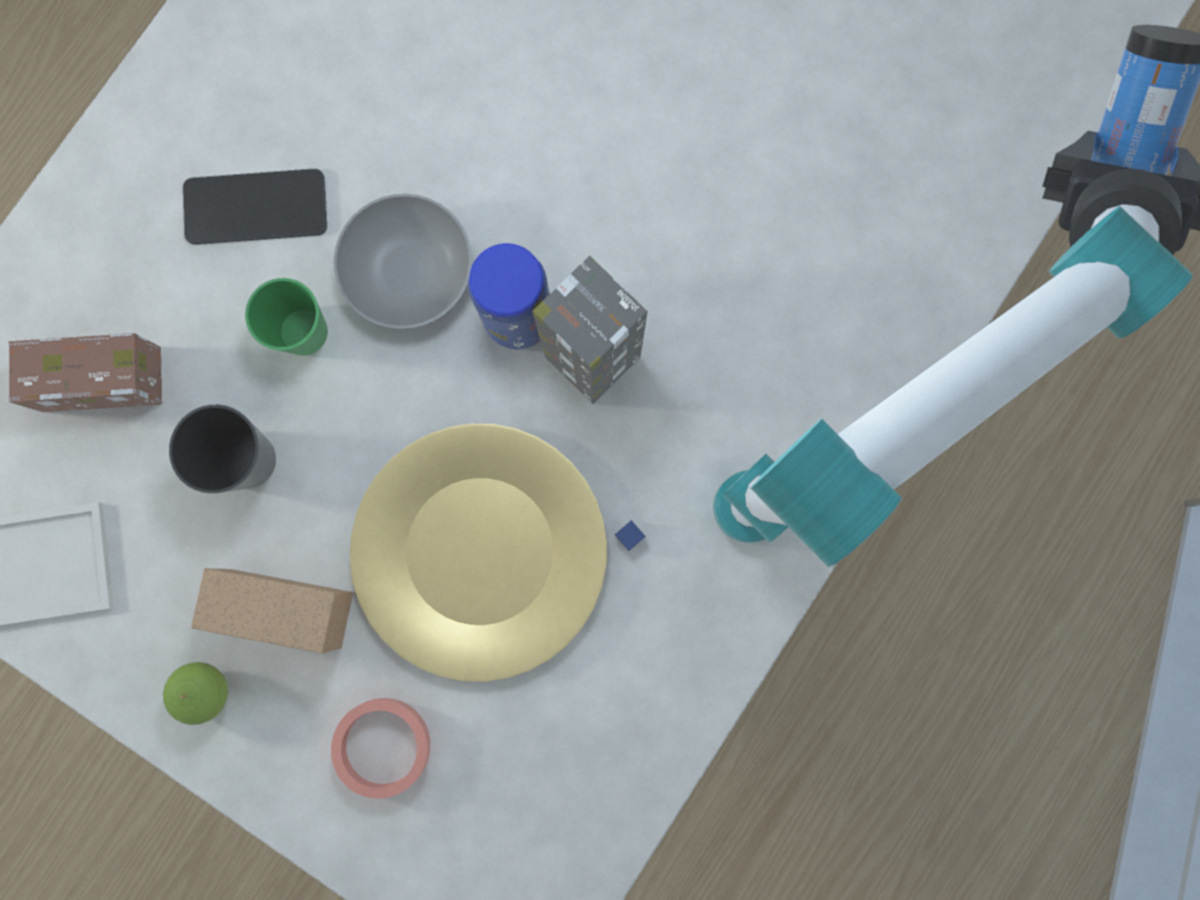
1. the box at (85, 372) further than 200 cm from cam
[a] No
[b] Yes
a
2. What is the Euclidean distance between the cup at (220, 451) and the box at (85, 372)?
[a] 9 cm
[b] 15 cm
b
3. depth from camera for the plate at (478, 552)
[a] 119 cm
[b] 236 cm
a
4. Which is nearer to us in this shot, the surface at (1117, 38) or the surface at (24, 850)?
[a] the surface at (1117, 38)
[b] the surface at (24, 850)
a
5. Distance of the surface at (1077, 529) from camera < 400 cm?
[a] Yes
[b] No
a
